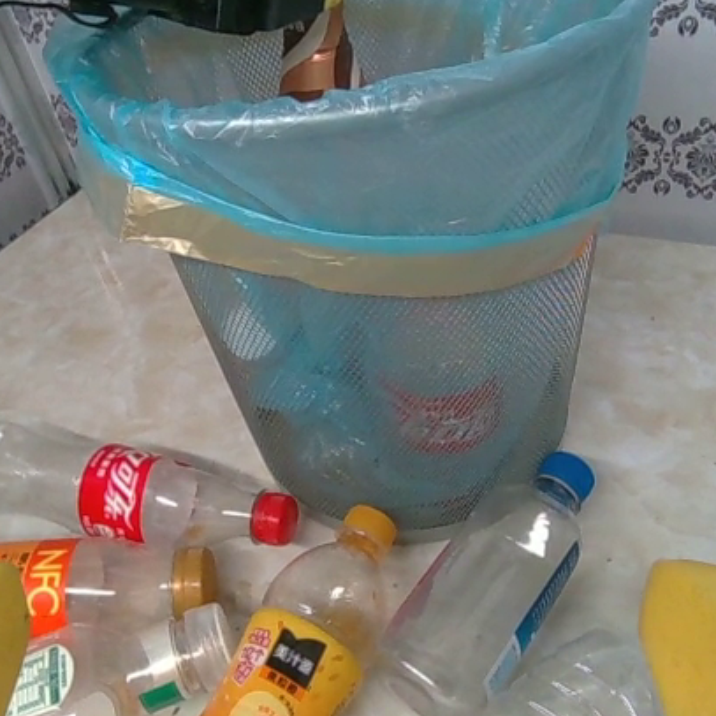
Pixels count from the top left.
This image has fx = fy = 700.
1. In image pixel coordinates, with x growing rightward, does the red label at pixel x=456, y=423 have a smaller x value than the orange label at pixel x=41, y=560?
No.
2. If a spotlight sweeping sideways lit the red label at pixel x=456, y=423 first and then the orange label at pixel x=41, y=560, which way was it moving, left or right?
Left.
